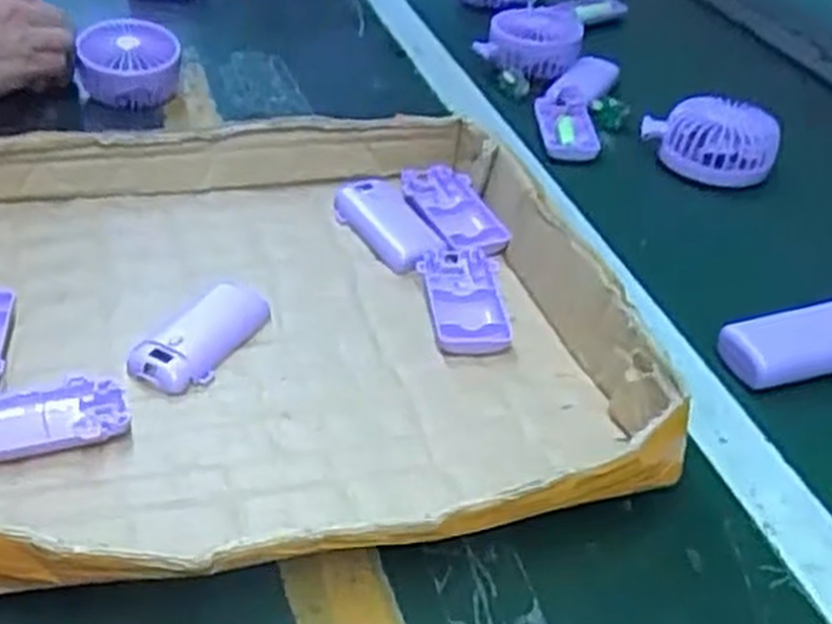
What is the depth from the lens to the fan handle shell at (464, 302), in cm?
57.1
